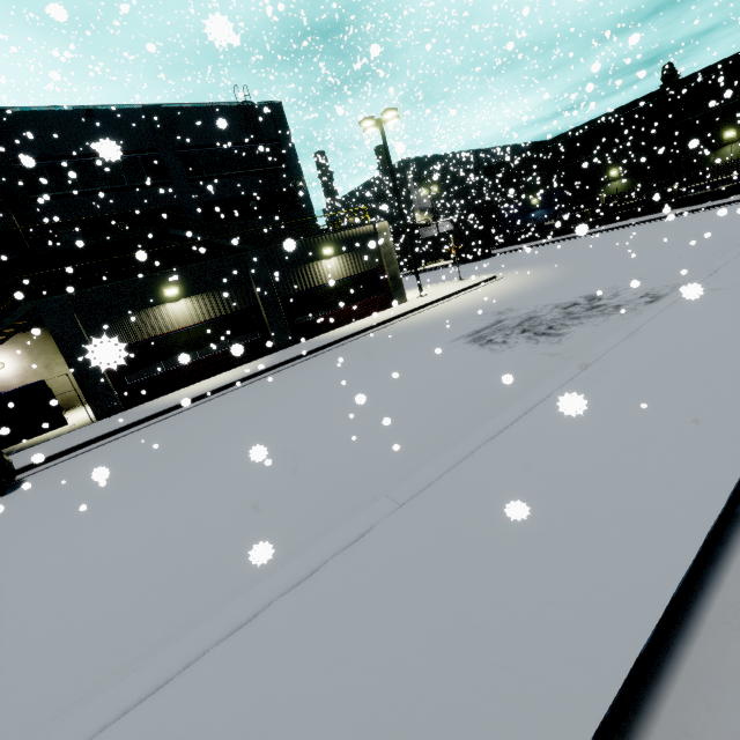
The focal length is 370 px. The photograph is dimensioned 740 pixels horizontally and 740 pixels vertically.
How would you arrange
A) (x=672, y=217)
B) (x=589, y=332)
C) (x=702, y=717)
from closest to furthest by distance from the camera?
1. (x=702, y=717)
2. (x=589, y=332)
3. (x=672, y=217)

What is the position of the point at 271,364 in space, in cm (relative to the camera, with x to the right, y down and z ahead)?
(-413, -22, 1547)

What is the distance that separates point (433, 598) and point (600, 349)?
6.14m

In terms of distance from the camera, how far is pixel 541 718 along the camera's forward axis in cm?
223

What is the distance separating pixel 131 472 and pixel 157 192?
20.1m

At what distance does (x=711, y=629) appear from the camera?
283 cm

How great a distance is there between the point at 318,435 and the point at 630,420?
5.51 meters

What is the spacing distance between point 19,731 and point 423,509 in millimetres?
4325

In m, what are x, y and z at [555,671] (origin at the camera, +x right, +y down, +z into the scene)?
(1.23, 1.99, 2.44)

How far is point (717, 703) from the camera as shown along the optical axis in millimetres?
2434

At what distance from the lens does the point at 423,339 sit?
44.1ft

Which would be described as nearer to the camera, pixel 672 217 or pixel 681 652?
pixel 681 652

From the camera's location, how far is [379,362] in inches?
477

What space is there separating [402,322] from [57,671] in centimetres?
1590

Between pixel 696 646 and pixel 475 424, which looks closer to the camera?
pixel 696 646

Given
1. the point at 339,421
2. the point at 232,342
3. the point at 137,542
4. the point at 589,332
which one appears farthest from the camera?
the point at 232,342

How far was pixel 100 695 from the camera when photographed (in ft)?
10.4

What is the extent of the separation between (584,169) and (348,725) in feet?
151

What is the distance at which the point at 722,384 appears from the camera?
5031 mm

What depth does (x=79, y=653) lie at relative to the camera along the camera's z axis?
13.4 feet

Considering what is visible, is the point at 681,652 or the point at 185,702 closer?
the point at 681,652

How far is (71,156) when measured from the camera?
20047mm

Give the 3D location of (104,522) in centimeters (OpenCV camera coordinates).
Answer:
(-496, 284, 691)
